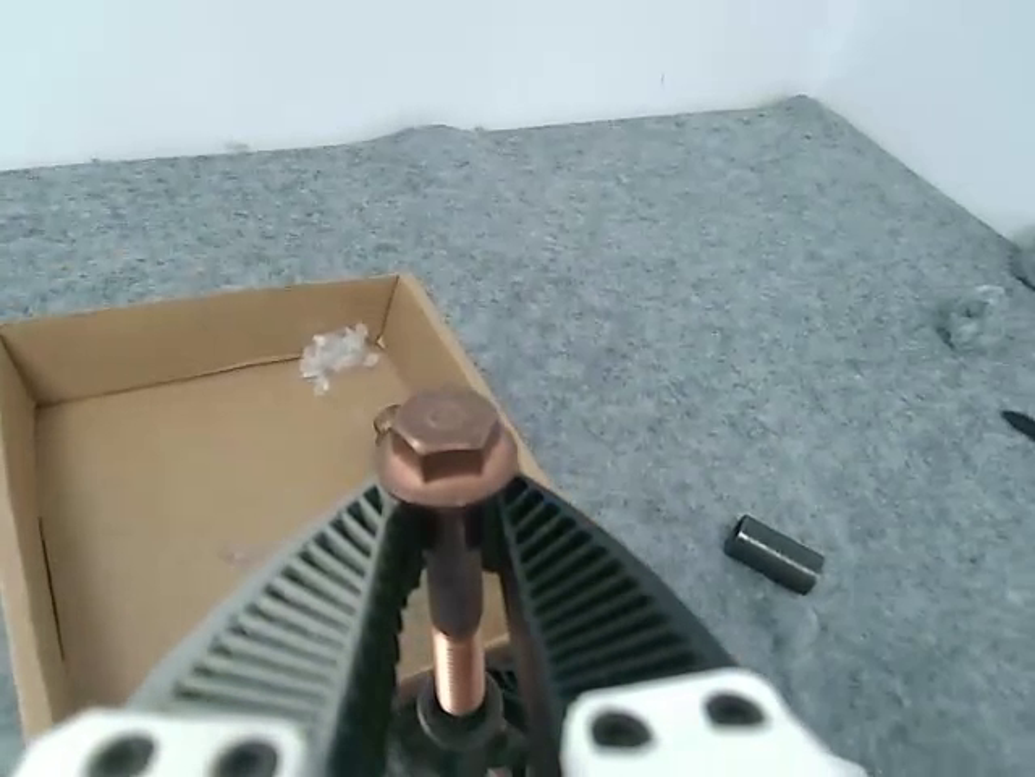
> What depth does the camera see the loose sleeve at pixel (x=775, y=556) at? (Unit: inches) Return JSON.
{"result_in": 11.3}
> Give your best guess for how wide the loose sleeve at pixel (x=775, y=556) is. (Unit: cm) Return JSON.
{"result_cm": 1.8}
